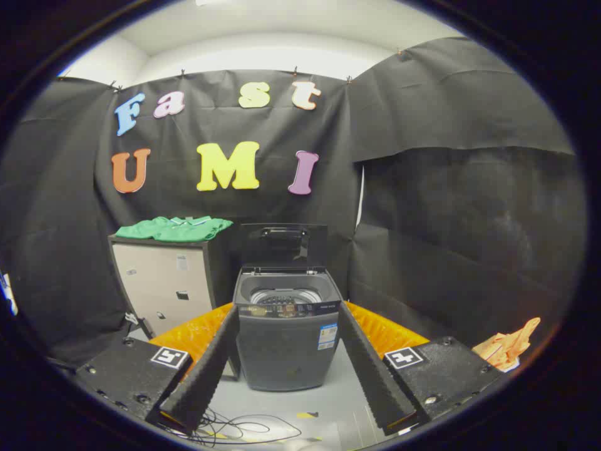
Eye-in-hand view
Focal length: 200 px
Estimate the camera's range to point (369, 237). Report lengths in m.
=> Close to 1.100 m.
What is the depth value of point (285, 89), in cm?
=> I'd estimate 99.8 cm.
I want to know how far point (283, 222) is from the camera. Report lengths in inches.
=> I'd say 49.3 in.
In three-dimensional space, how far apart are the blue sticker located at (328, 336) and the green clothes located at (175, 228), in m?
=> About 0.689 m, straight-line.
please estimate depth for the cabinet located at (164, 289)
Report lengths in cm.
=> 54.2 cm.
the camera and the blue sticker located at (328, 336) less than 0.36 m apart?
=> no
